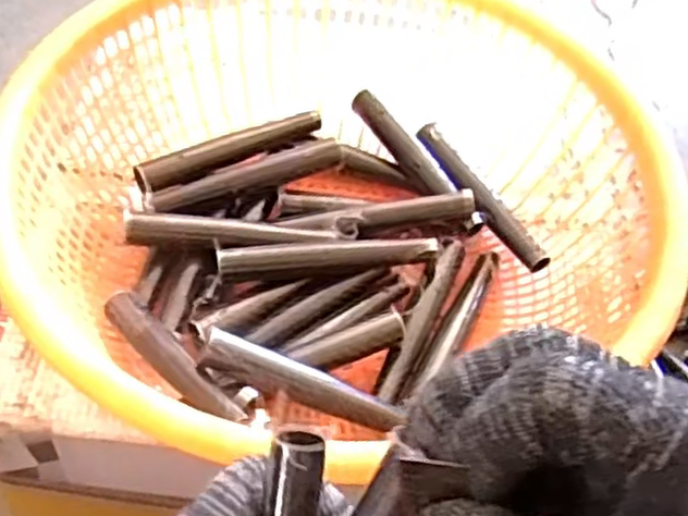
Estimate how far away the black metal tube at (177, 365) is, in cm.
46.8
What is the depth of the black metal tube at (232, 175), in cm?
55.8
